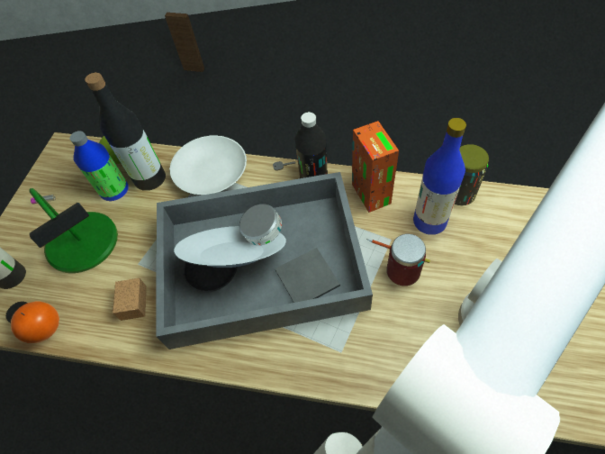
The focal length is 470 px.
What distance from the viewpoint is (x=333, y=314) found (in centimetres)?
92.6

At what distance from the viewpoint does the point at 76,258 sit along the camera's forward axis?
1037mm

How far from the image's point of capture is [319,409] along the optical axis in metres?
1.733

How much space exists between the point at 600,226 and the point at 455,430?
169 mm

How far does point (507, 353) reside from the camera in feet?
1.006

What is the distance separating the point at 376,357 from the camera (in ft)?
2.911

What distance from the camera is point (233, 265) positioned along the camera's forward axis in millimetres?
874

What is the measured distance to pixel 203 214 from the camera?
1.067 metres

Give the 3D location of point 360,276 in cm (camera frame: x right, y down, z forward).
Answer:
(11.2, 9.6, 89.8)

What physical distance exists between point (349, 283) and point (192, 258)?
31.7cm

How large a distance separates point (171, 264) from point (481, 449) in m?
0.814

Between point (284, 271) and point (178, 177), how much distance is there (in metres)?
0.359

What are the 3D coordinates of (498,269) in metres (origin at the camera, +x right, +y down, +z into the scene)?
(0.149, 0.033, 0.349)

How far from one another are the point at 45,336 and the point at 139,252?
236 mm

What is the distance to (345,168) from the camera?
1136 millimetres

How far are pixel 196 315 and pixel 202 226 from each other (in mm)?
212

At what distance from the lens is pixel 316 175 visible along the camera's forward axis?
1.072m

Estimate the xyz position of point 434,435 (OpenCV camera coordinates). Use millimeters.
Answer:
(86, 136, 302)
